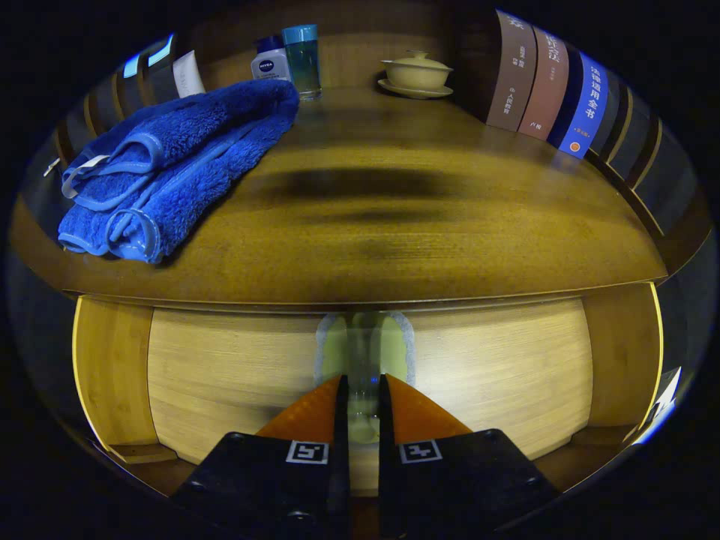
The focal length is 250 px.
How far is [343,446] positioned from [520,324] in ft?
0.679

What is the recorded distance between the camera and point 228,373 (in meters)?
0.182

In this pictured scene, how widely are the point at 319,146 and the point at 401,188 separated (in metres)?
0.073

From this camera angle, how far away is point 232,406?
166 millimetres

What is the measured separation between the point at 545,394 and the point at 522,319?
0.096m

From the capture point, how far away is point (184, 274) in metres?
0.096

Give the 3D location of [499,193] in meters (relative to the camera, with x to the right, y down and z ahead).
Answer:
(0.078, -0.051, 0.117)

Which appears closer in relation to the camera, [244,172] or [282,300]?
[282,300]

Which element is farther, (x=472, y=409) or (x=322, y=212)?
(x=472, y=409)

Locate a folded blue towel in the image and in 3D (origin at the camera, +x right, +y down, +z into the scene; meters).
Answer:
(180, 166), at (-0.093, -0.063, 0.090)

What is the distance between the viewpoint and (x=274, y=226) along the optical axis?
0.108 metres

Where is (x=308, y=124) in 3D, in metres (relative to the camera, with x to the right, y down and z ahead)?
(-0.043, -0.139, 0.167)

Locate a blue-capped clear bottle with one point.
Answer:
(301, 60)

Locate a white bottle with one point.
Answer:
(269, 64)

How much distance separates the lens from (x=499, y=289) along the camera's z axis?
8.7 cm

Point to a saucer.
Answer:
[416, 93]

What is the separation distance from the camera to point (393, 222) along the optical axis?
106 millimetres

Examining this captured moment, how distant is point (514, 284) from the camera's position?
0.287ft

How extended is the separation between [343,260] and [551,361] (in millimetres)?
236

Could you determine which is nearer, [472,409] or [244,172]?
[244,172]

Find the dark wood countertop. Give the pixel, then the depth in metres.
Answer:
(420, 233), 0.102 metres

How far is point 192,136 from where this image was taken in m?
0.085
